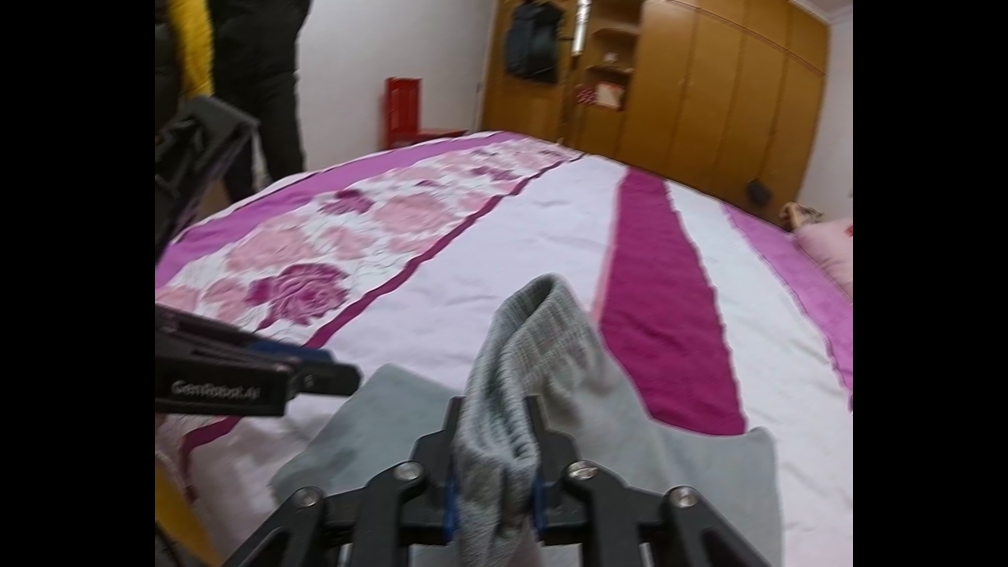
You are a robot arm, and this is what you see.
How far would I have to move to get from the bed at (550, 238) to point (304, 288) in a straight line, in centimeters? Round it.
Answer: ~35 cm
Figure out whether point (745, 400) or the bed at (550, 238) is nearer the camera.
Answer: Point (745, 400)
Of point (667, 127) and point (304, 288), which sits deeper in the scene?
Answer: Point (667, 127)
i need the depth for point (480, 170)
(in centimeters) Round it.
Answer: ~76 cm
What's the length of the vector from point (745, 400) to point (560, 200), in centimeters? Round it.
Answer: ~51 cm
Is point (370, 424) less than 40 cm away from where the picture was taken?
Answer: Yes
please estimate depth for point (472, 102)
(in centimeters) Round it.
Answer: ~303 cm
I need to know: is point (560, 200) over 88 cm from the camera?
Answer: No
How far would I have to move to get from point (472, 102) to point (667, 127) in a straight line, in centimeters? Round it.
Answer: ~186 cm
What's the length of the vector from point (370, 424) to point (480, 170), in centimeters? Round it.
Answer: ~67 cm
